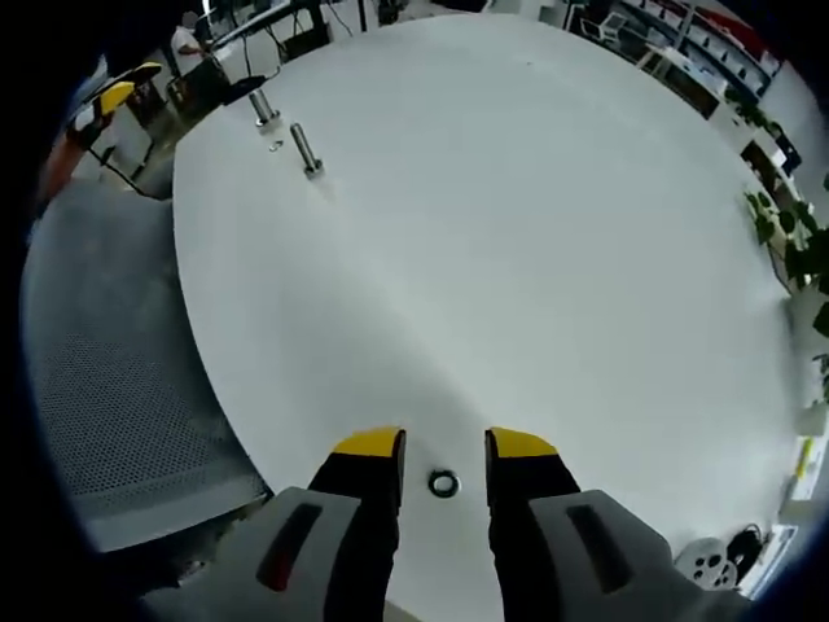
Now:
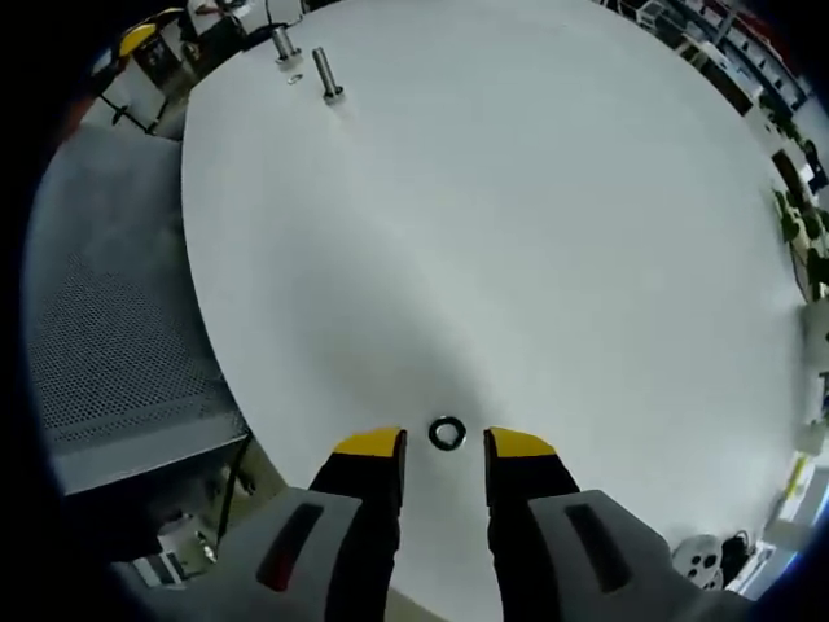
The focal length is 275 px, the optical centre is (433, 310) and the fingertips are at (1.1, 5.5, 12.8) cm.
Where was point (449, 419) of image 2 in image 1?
[446, 472]
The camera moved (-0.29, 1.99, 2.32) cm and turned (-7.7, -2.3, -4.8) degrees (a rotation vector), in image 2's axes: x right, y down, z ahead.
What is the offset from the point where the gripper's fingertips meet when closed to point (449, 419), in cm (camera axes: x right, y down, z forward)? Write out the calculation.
Same point in image 1: (446, 472)
Lens distortion: too large to triangulate
Depth by eye ~ 13.5 cm
Right of the camera ~ 0.8 cm
Down from the camera ~ 5.7 cm
Offset = (right, down, depth) - fingertips = (0.8, 5.7, 13.5) - (1.1, 5.5, 12.8) = (-0.3, 0.2, 0.7) cm
Would the fingertips close on that exact spot? maybe
